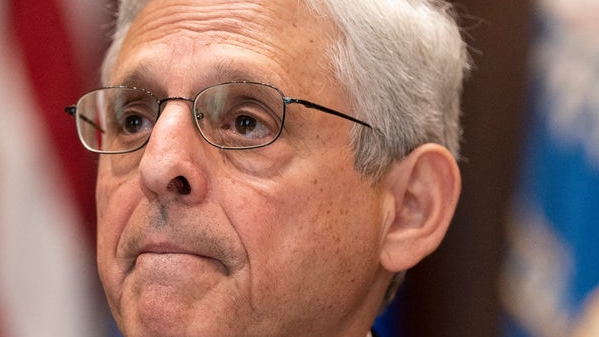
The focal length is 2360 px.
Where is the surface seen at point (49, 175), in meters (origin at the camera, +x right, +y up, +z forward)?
(-0.65, -0.02, 6.14)

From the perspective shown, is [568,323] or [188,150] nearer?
[188,150]

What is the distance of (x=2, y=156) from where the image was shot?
20.1 ft

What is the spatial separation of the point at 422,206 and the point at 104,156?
0.57 meters

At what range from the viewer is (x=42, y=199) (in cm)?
614

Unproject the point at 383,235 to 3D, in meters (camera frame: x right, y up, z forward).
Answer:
(0.14, -0.11, 3.87)

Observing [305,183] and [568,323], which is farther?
[568,323]

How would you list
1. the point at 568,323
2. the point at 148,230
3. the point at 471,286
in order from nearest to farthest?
the point at 148,230 → the point at 568,323 → the point at 471,286

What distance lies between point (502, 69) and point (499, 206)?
1.22 feet

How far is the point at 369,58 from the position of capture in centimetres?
375

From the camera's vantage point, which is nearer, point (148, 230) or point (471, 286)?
point (148, 230)

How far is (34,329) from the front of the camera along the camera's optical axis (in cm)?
607

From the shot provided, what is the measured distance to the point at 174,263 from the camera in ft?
11.2

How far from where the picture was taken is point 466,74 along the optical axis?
4.98 meters

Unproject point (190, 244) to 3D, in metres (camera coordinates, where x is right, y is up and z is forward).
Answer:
(-0.16, -0.11, 3.42)

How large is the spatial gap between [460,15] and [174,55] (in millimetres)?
2893

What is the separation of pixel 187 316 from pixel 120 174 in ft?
1.25

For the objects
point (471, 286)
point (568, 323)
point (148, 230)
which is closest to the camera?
point (148, 230)

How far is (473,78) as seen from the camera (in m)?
6.49

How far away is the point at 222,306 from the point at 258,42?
1.46 ft

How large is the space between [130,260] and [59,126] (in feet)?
8.86

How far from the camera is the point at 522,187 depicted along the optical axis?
19.0 feet

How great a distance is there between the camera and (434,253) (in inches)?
258
